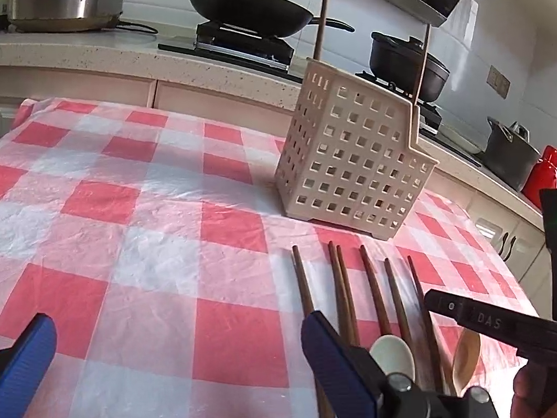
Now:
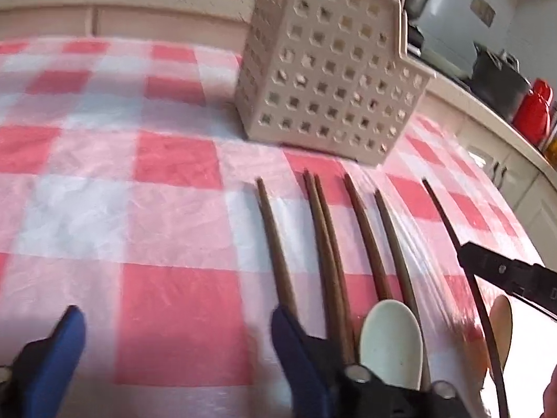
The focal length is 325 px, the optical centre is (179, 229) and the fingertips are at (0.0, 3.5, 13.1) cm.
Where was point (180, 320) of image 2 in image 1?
[238, 340]
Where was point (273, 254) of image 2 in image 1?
[304, 301]
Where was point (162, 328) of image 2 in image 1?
[226, 345]
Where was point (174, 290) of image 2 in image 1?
[234, 320]
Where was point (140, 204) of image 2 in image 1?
[207, 257]
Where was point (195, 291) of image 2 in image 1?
[249, 322]
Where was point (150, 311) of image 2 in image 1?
[217, 332]
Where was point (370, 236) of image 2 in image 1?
[378, 293]
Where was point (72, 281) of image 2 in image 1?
[159, 307]
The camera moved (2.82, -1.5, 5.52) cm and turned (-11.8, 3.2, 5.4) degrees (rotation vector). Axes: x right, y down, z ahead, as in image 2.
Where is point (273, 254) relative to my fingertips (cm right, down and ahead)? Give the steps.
Match in image 1: (304, 301)
Lens distortion: too large to triangulate
Depth by eye: about 16.5 cm
Right of the camera: about 5.0 cm
Down from the camera: about 1.3 cm
Offset = (right, down, depth) - fingertips = (5.0, 1.3, 16.5) - (0.0, 3.5, 13.1) = (5.0, -2.2, 3.4) cm
If I closed now, would that point be between the fingertips? no
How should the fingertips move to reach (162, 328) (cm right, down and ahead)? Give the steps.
Match in image 1: (226, 345)
Lens distortion: small
Without the rotation = (226, 345) rotated by (11.8, -3.2, -5.4) degrees = (213, 270)
Shift in y = 270 - 328 = -58 px
Pixels from centre = 270 - 229 = 41 px
Depth = (focal length * move down - pixels from centre * move ahead) / shift = (325 * (-1.5) - 41 * 5.52) / (-58) = (-487.5 - 226.32) / (-58) = -713.82 / (-58) = 12.3 cm
Right of the camera: about -0.6 cm
Down from the camera: about 3.9 cm
Offset = (right, down, depth) - fingertips = (-0.6, 3.9, 12.3) - (0.0, 3.5, 13.1) = (-0.6, 0.4, -0.8) cm
If I closed now, would that point be between the fingertips? yes
